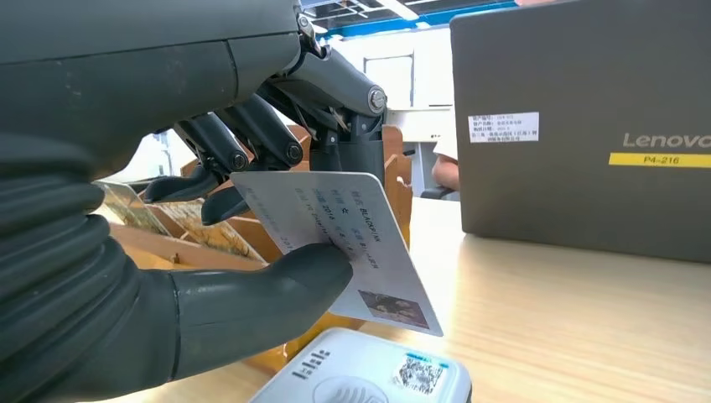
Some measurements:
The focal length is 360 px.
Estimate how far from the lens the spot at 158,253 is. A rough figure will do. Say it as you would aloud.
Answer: twenty-six centimetres
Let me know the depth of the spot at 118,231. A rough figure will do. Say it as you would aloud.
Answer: twenty-eight centimetres
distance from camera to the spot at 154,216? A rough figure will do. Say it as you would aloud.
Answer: twenty-four centimetres
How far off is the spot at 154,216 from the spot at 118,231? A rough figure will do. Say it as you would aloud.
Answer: six centimetres
